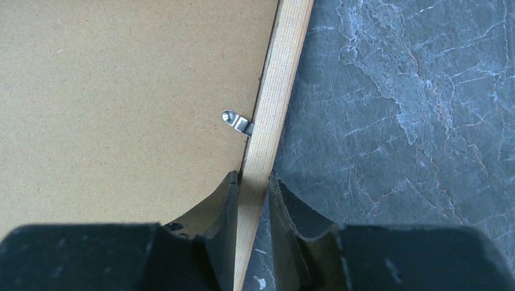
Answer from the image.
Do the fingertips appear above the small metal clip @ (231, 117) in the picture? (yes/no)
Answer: no
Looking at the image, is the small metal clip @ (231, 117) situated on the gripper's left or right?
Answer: left
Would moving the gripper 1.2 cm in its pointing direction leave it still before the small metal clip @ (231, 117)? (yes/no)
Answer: yes
